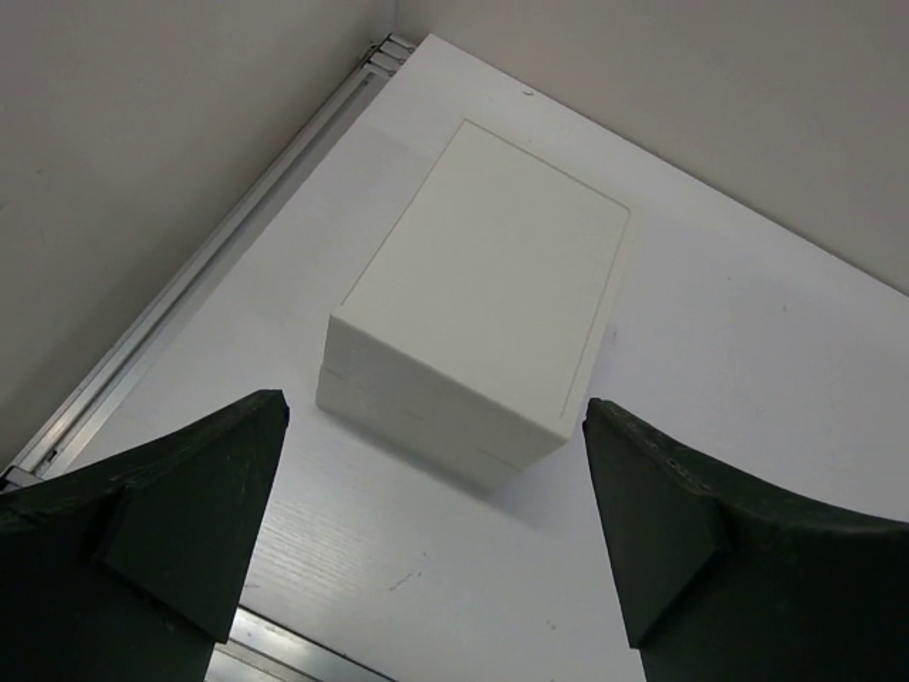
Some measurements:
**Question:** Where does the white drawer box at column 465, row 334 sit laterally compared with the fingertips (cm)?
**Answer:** 1.2 centimetres right

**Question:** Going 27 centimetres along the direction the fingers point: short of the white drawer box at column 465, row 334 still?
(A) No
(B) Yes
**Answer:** (A) No

